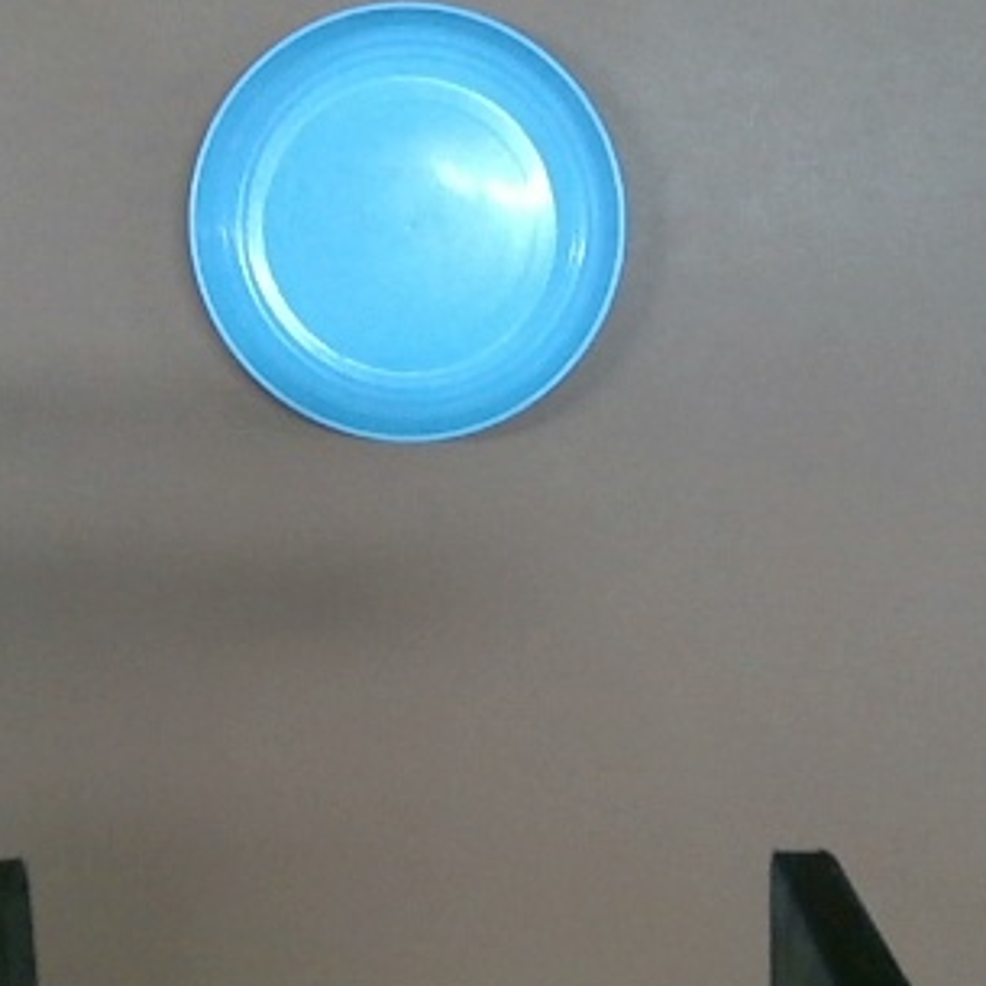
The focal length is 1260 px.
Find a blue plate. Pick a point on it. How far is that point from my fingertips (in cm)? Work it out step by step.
Where the fingertips would meet: pixel (406, 871), depth ~ 16.4 cm
Blue plate: pixel (408, 218), depth ~ 58.4 cm
Ahead = object depth - fingertip depth = 58.4 - 16.4 = 42.0 cm
Right of the fingertips ~ -2.6 cm
Down from the fingertips ~ -15.2 cm
Total distance = sqrt(ahead**2 + right**2 + down**2) = sqrt(42.0**2 + (-2.6)**2 + (-15.2)**2) = 44.7 cm
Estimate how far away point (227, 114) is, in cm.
56.2
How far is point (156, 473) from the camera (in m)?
0.61
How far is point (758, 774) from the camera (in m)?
0.62
